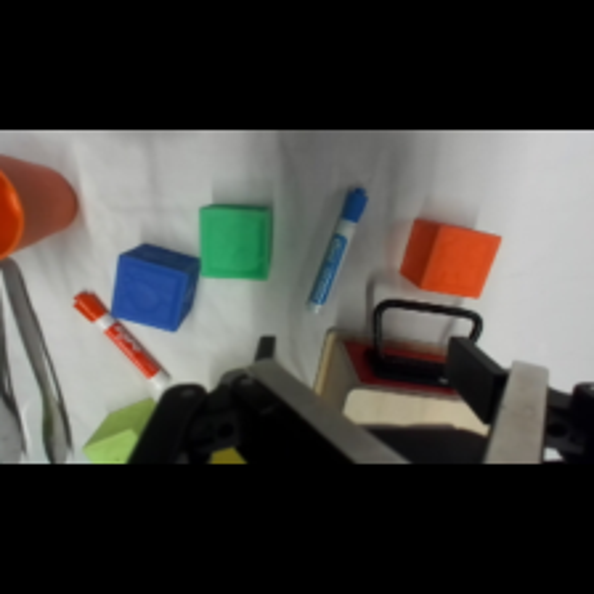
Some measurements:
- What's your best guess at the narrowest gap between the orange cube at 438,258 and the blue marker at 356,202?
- 48 mm.
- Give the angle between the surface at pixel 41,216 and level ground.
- 80°.
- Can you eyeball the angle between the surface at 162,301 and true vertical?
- 88°.
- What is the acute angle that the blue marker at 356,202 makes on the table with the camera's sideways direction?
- 70°.
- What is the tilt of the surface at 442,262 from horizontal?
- 1°.
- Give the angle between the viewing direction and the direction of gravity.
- 18°.
